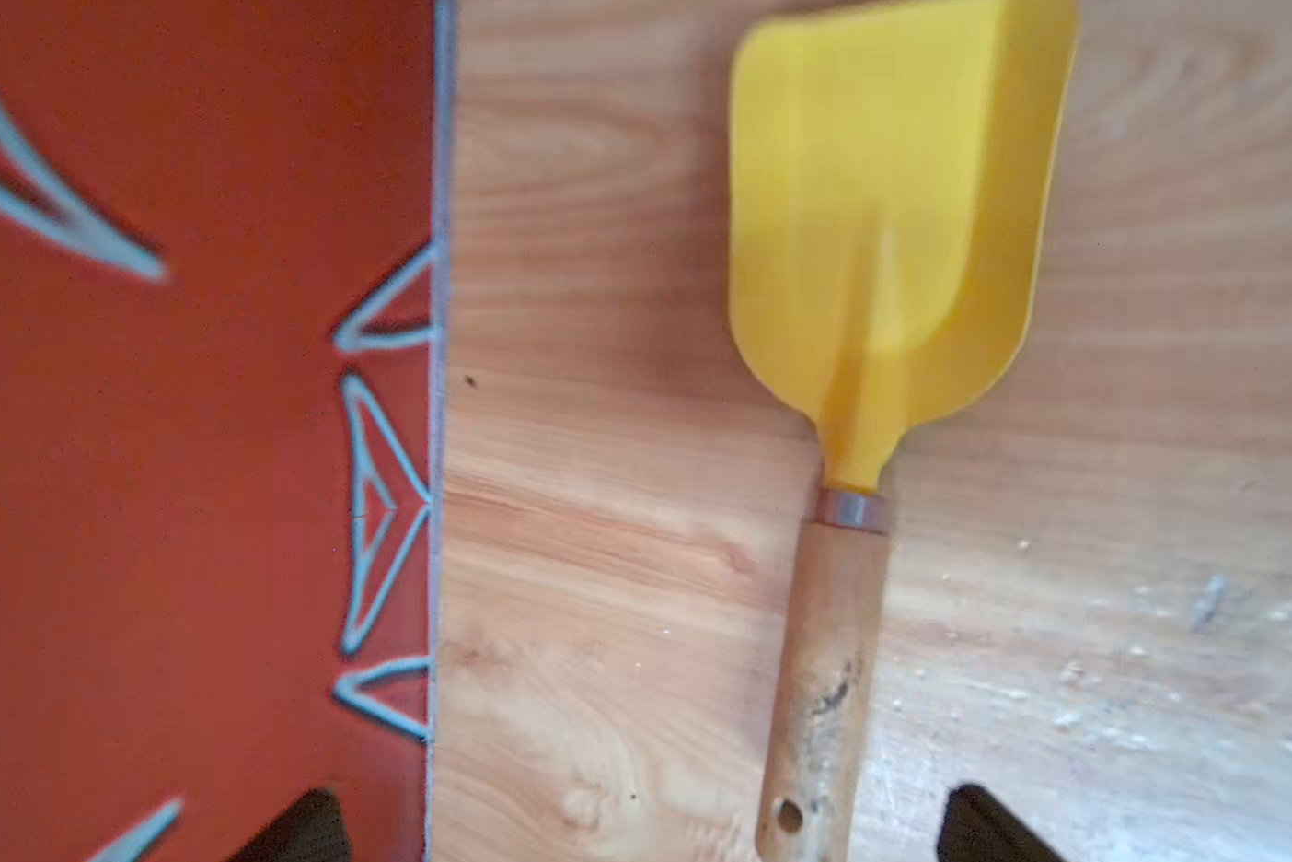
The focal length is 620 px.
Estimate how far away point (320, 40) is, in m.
0.19
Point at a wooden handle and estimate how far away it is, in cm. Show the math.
Pixel: (832, 613)
Edges: (775, 698), (869, 712)
Size in the image = sqrt((869 - 775)^2 + (712 - 698)^2) = 95 px
Actual size: about 2.2 cm
Distance = focal length * actual size / size in the image = 620 * 2.2 / 95 = 14.4 cm
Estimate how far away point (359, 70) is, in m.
0.20
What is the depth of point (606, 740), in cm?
20.4
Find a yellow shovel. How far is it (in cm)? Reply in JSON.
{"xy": [894, 103], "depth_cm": 14.5}
